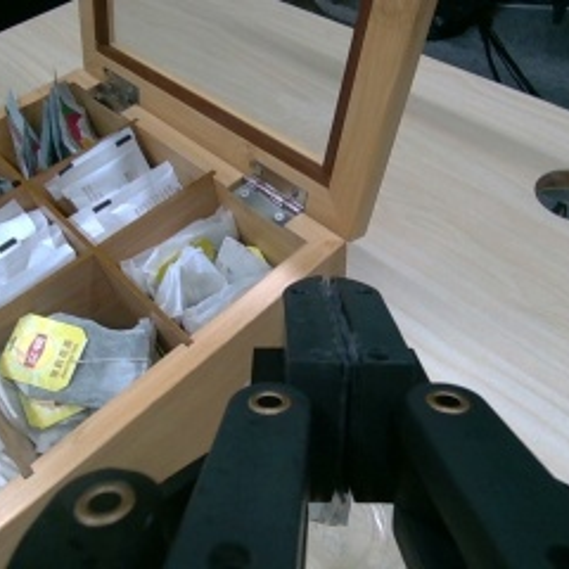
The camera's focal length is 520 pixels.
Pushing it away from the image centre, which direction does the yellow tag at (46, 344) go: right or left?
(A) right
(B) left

(B)

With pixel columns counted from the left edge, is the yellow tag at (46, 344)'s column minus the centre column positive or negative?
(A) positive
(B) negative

(B)

